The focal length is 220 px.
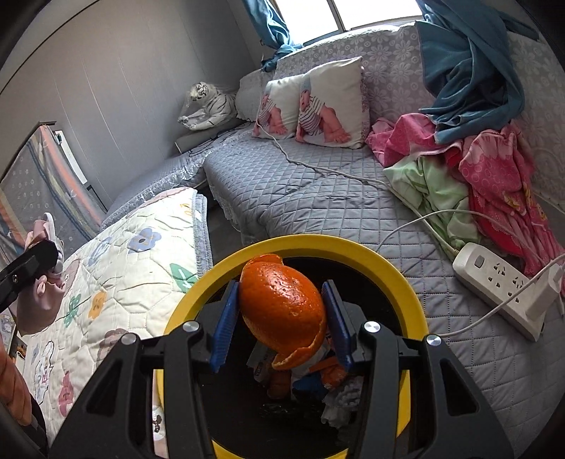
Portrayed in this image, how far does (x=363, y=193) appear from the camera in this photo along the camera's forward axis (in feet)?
1.532

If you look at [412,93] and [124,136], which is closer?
[412,93]

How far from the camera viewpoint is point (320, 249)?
24.0cm

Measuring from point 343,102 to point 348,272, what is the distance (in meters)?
0.696

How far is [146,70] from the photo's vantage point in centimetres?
144.2

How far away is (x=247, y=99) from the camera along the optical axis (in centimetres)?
167.1

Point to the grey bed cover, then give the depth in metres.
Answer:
(300, 205), 0.493 metres

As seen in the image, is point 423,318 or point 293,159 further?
point 293,159

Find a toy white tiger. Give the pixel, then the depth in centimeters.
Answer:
(208, 106), 178.4 centimeters

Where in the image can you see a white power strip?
(501, 286)

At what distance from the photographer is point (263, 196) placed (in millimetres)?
594

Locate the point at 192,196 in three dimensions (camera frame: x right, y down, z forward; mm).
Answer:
(-246, -89, 554)

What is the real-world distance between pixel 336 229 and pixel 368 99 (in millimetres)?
619

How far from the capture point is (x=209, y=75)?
5.919 feet

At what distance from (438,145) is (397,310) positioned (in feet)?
1.134

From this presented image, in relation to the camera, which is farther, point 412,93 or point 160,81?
point 160,81

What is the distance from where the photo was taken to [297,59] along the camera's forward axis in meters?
0.999

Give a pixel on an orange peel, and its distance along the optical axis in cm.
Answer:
[283, 304], 9.9 cm

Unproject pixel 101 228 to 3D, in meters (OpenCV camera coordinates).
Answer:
(-1.297, -0.006, 1.155)

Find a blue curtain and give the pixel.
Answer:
(466, 64)

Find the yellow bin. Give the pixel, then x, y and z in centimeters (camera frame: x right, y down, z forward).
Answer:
(357, 247), at (7.8, 1.9, 21.7)

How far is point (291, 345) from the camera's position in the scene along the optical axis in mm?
96

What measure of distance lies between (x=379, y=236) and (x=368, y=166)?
0.304 metres
